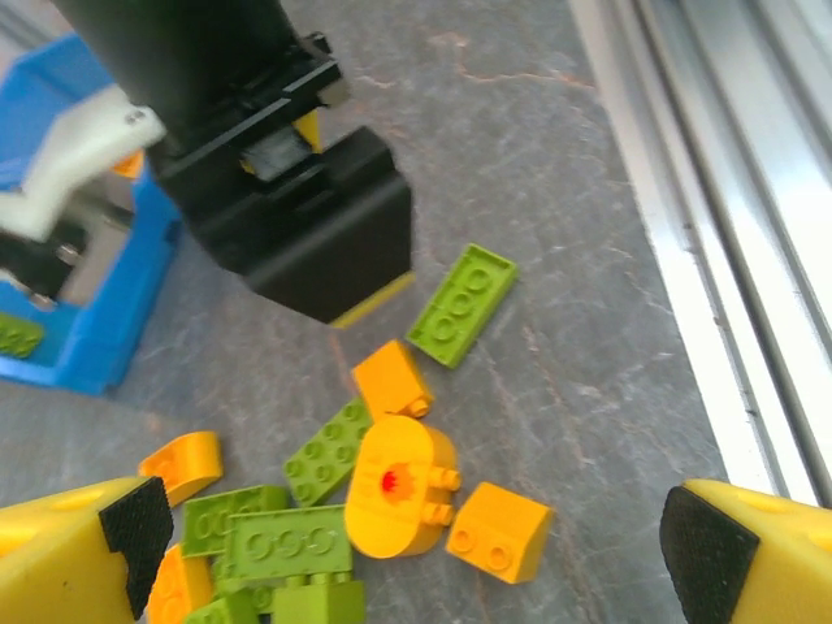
Q: With the photo rotated by two full turns, is the long green brick at [273, 545] to the left or right of the lime green brick at [477, 282]?
[a] left [b] right
A: [a]
Q: Is the long green brick at [273, 545] farther from the left or right edge of the photo?
[a] right [b] left
A: [a]
